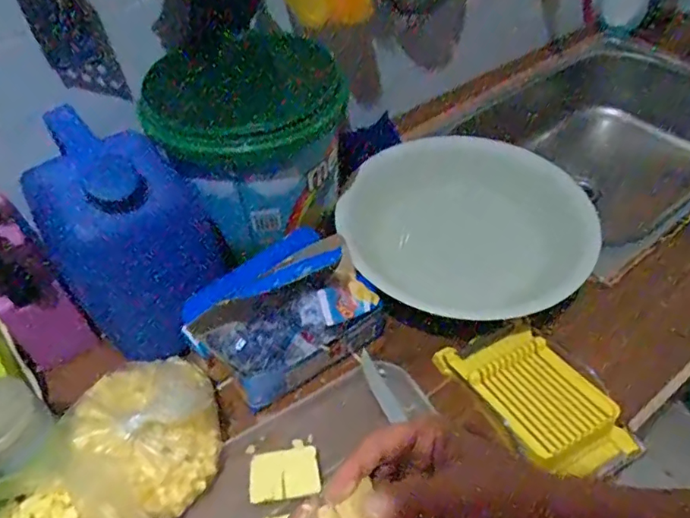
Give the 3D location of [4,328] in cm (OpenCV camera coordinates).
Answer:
(-37.0, 7.6, 56.1)

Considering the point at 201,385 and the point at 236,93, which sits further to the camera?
the point at 236,93

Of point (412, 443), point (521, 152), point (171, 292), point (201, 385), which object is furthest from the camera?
point (521, 152)

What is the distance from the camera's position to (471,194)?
78.5 cm

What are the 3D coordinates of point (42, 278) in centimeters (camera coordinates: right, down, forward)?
(-32.4, 2.1, 55.2)

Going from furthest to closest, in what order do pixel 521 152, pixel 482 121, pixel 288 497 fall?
pixel 482 121 → pixel 521 152 → pixel 288 497

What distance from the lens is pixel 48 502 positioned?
458 mm

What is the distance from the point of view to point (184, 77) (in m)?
0.62

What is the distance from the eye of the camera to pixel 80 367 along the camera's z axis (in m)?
0.58

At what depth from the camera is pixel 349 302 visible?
566mm

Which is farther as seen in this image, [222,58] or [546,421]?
[222,58]

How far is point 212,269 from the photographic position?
58.9 cm

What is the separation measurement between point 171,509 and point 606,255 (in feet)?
2.09

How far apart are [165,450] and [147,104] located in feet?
1.29

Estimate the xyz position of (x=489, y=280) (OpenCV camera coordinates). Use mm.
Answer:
(237, 36, 844)

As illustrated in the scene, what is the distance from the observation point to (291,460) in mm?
505

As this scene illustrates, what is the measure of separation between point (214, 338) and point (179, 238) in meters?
0.13

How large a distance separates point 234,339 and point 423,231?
1.396 feet

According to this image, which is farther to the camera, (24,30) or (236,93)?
(236,93)

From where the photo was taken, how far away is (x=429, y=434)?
1.037 feet

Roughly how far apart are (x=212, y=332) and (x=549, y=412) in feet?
1.16

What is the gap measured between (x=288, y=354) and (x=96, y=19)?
0.42 meters

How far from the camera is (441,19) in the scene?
72.4cm
